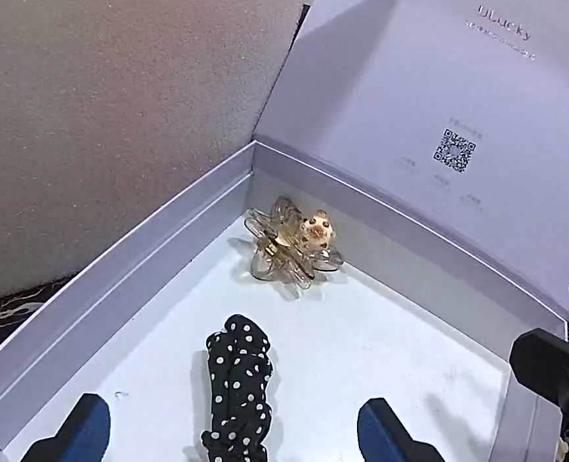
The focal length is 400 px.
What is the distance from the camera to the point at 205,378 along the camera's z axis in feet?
0.611

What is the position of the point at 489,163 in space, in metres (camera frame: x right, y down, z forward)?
(0.113, -0.040, 0.201)

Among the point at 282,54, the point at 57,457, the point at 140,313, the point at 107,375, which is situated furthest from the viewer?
the point at 282,54

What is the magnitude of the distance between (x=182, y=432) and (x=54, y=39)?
184mm

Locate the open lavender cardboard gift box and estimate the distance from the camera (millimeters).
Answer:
[114, 270], 172 millimeters

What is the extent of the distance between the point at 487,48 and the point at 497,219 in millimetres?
98

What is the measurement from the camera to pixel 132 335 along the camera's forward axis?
0.636 ft

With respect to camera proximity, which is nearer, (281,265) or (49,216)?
(49,216)

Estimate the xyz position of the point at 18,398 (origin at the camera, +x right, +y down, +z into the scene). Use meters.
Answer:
(-0.114, 0.069, 0.134)

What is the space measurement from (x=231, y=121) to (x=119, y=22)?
0.093 metres

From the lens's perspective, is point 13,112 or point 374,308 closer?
point 13,112

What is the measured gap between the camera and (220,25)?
0.180 m

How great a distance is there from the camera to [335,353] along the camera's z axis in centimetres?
21.1

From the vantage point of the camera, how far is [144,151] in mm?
199

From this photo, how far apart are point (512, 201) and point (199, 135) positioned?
17.7 cm

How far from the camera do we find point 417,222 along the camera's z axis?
0.218 meters

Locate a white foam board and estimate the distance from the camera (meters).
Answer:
(35, 47), 0.130 meters

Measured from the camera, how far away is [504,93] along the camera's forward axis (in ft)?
0.637

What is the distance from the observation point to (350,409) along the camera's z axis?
0.620 ft
